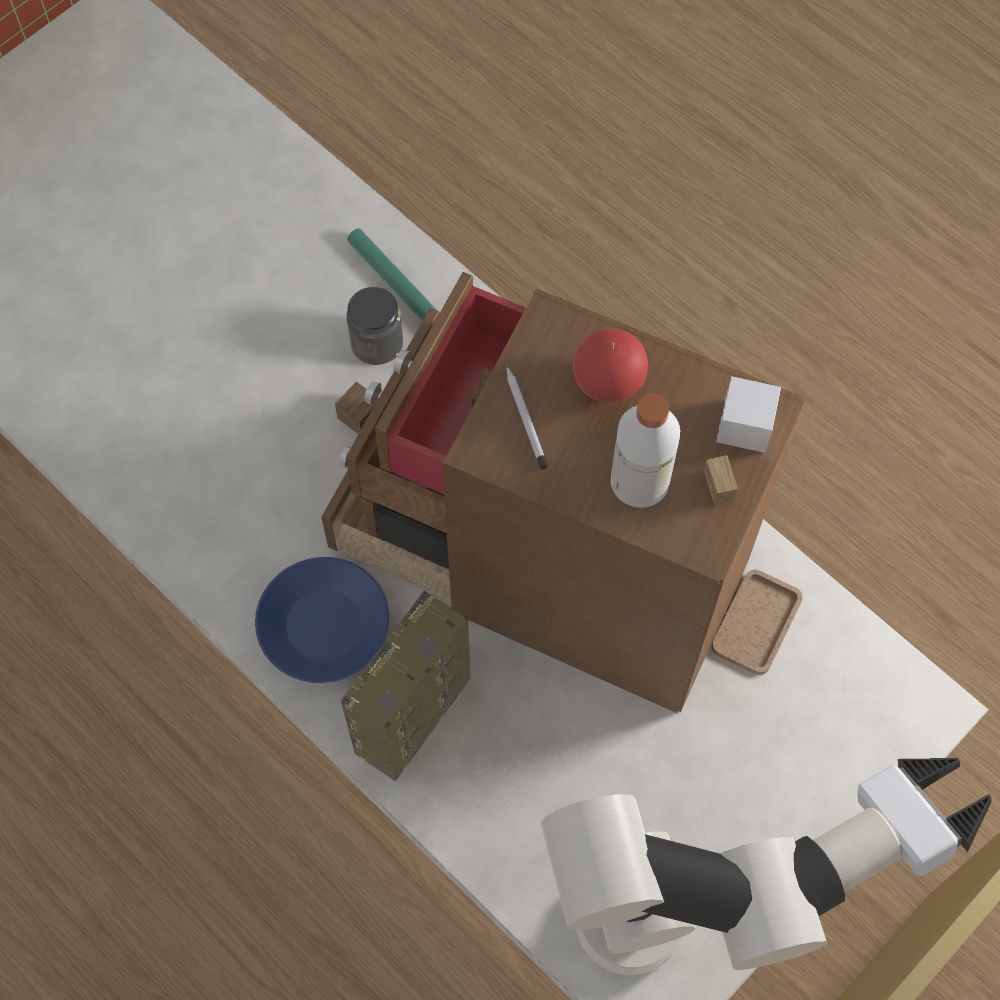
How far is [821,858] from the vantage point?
168.0 centimetres

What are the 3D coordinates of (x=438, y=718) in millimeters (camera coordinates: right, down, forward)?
(-74, 264, 2082)

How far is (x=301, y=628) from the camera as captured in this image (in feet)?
7.023

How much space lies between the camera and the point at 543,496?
5.718 ft

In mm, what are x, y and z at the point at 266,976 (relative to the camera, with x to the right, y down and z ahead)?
(-366, 747, 2704)

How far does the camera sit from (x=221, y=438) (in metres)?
2.253

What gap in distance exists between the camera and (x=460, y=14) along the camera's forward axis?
3485 mm

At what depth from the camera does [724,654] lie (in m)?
2.120

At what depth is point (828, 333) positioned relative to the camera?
318.3 centimetres

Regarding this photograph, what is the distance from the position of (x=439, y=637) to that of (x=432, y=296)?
0.604 meters

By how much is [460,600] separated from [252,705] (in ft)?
2.938

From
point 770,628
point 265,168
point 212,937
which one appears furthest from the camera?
point 212,937

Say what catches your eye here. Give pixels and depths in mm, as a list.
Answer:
- bottle (645, 452): 1631 mm
- tray (757, 622): 2147 mm

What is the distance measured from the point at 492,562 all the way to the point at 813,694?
460 mm

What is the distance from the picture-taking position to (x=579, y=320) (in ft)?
5.995

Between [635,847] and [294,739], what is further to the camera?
[294,739]

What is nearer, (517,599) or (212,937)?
(517,599)

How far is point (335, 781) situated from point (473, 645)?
2.586 feet
